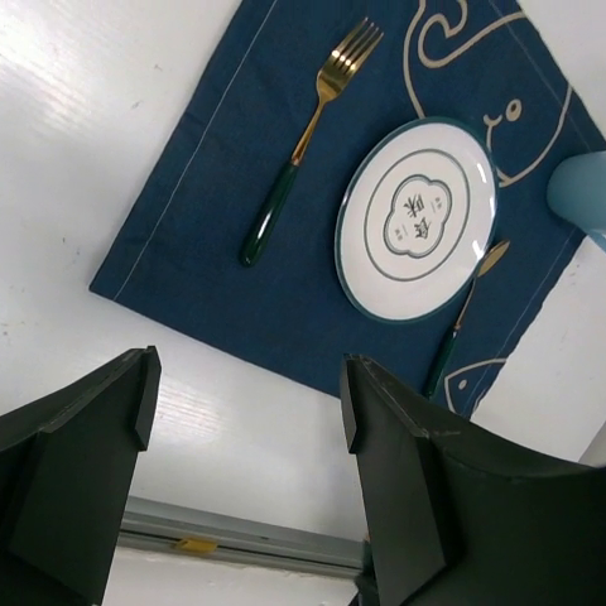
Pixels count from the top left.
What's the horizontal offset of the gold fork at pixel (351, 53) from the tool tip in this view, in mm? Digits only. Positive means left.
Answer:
-65
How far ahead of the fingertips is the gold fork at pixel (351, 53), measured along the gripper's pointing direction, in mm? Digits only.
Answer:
288
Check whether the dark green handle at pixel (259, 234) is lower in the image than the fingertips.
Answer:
no
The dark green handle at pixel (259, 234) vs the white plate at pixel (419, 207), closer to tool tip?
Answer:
dark green handle
